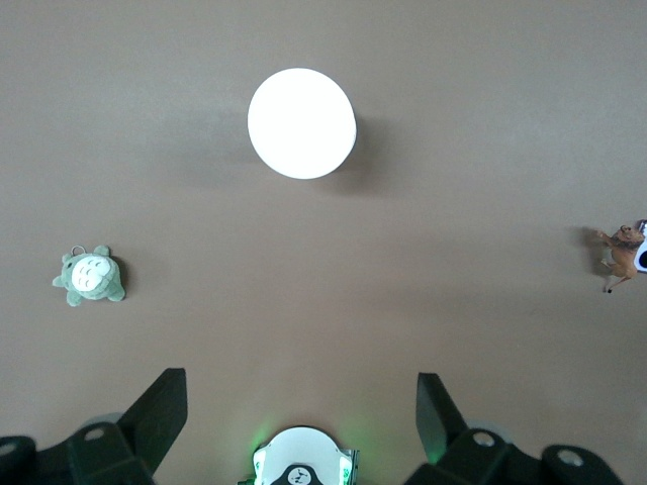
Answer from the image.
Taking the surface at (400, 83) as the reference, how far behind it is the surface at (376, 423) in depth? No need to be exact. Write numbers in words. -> Twelve centimetres.
